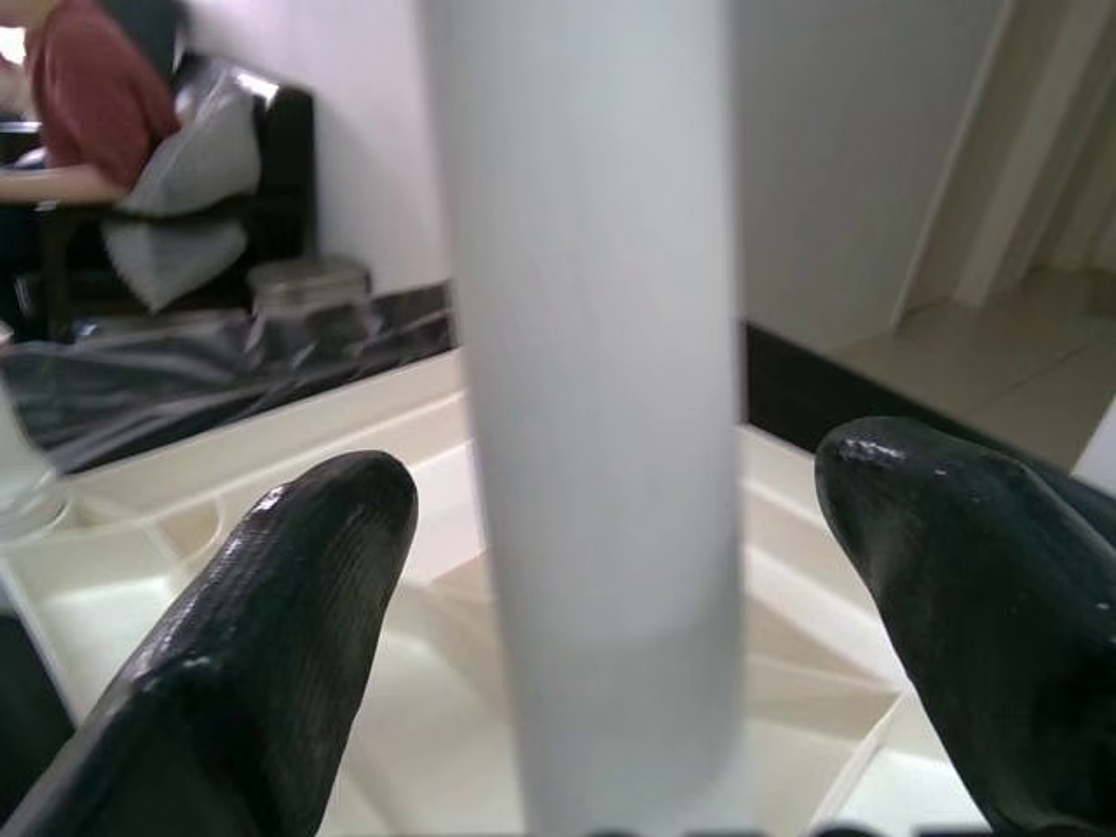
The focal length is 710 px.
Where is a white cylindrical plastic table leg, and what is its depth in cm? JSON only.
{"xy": [583, 114], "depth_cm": 8.4}
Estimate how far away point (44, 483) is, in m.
0.30
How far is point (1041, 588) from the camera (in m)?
0.06
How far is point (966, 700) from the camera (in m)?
0.07
